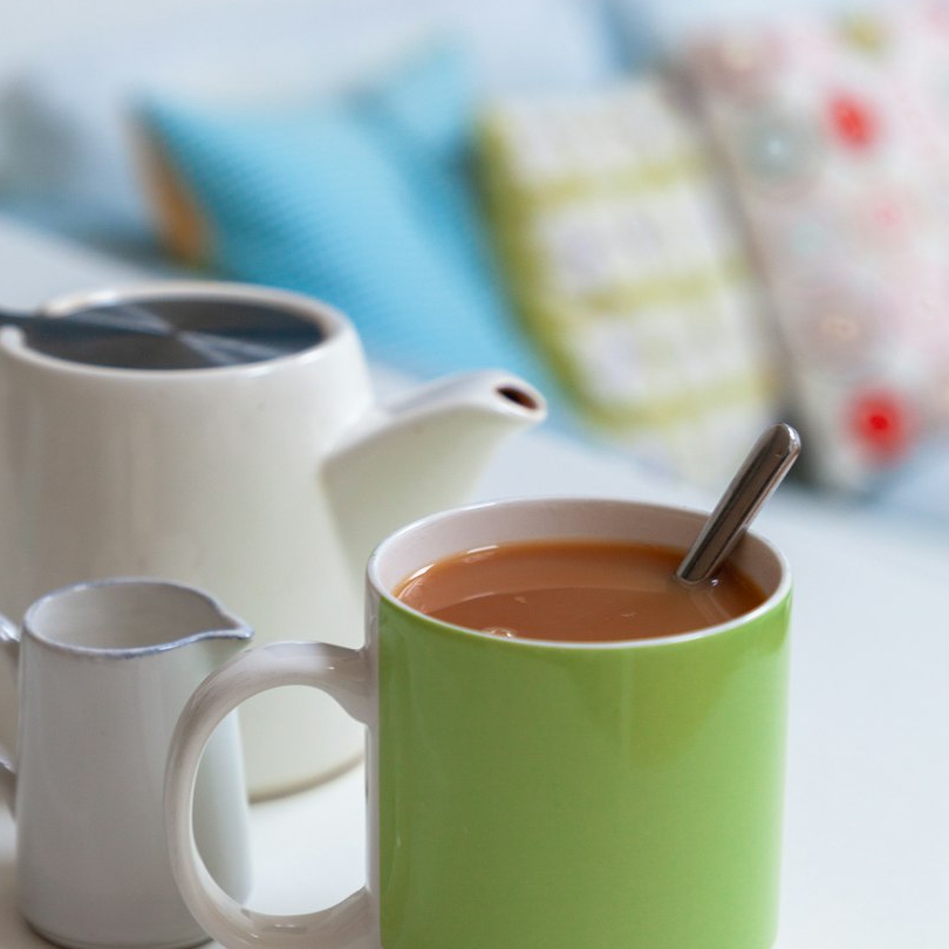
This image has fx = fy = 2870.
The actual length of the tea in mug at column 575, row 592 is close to 0.08 m.
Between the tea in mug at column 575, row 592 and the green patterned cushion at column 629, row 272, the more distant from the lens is the green patterned cushion.
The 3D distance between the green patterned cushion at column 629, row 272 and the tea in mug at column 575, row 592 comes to 1.18 m.
